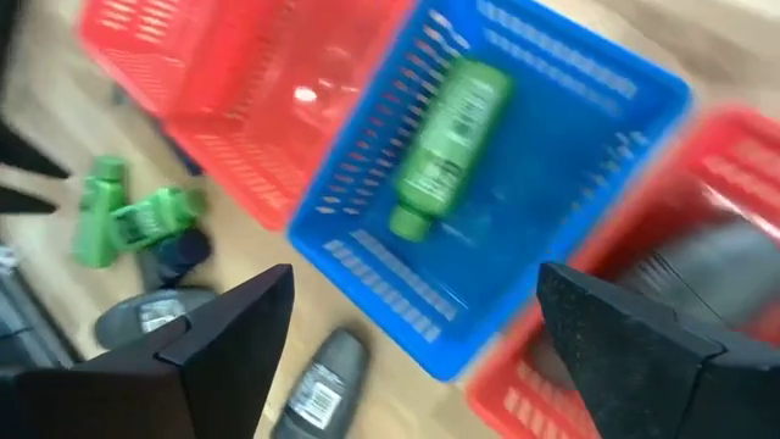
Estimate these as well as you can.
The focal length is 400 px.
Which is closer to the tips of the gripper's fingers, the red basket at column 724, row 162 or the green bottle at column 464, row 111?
green bottle
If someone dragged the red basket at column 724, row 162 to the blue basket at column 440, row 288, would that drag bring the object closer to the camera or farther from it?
farther
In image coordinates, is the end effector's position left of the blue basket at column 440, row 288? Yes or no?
yes
